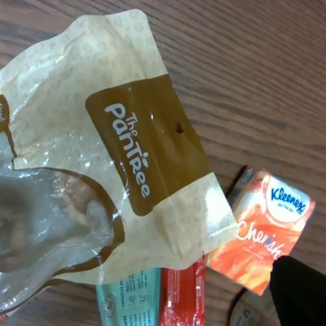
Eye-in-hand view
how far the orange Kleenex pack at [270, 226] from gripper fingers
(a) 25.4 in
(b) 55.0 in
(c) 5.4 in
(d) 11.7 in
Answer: c
